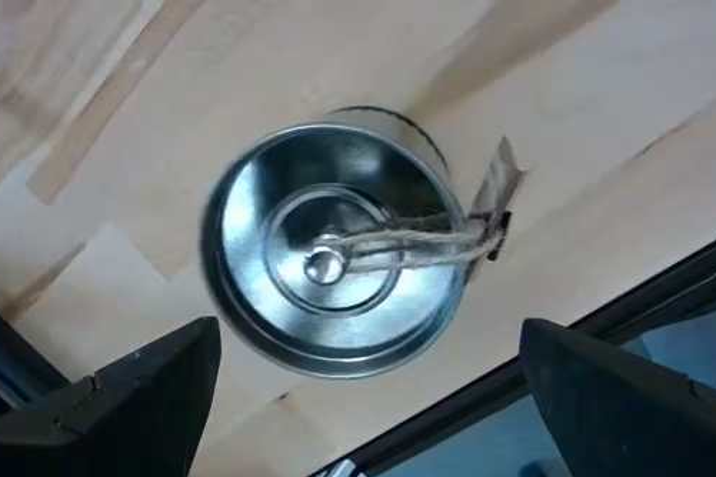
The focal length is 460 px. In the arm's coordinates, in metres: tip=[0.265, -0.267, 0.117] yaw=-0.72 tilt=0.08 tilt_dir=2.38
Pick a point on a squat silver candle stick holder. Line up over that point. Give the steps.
Squat silver candle stick holder: pixel (339, 242)
Where the gripper would land: (368, 300)
Error right in the picture ~ -0.008 m
Error up in the picture ~ 0.017 m
Picture right, in the arm's axes = (cos(yaw), sin(yaw)) = (cos(-0.72), sin(-0.72)) = (0.752, -0.659)
Picture up, in the arm's axes = (-sin(yaw), cos(yaw)) = (0.659, 0.752)
Move = error right * picture right + error up * picture up = -0.008 * (0.752, -0.659) + 0.017 * (0.659, 0.752) = (0.005, 0.018) m
Goal = tip + move = (0.265, -0.267) + (0.005, 0.018) = (0.270, -0.249) m
Length of the move = sqrt(0.005**2 + 0.018**2) = 0.019 m
Lined up to begin with (within 0.02 m)? 0.019 < 0.02, so yes
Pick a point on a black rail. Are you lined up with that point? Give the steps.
Black rail: pixel (438, 429)
Where the gripper would land: (368, 300)
Error right in the picture ~ 0.042 m
Error up in the picture ~ -0.118 m
Picture right, in the arm's axes = (cos(yaw), sin(yaw)) = (cos(-0.72), sin(-0.72)) = (0.752, -0.659)
Picture up, in the arm's axes = (-sin(yaw), cos(yaw)) = (0.659, 0.752)
Move = error right * picture right + error up * picture up = 0.042 * (0.752, -0.659) + (-0.118) * (0.659, 0.752) = (-0.046, -0.116) m
Goal = tip + move = (0.265, -0.267) + (-0.046, -0.116) = (0.219, -0.383) m
Length of the move = sqrt((-0.046)**2 + (-0.116)**2) = 0.125 m
Lined up (within 0.02 m)? 0.125 >= 0.02, so no
